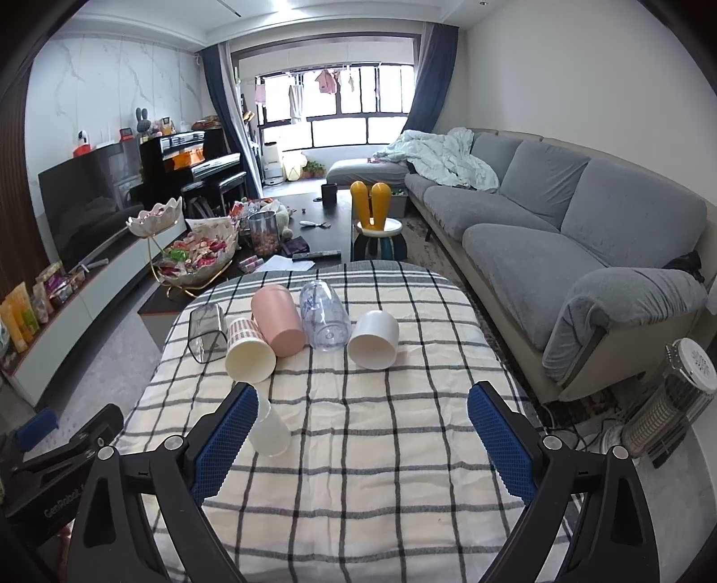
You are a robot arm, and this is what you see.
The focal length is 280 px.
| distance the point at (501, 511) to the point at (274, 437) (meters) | 0.3 |
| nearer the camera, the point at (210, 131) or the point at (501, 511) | point at (501, 511) |
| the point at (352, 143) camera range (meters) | 4.1 |
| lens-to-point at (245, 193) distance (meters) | 3.0 |
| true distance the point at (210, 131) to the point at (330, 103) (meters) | 2.1 |
